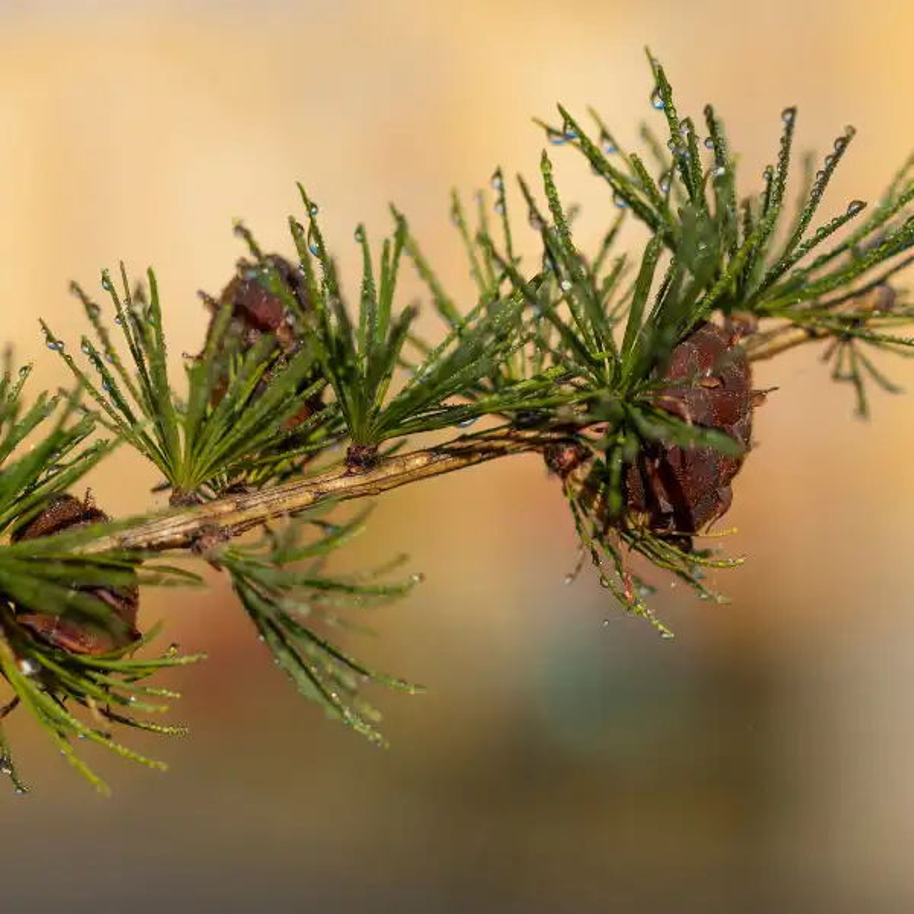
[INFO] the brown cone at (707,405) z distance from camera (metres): 0.218
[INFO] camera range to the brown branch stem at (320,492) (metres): 0.221
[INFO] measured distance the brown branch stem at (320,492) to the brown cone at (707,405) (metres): 0.053
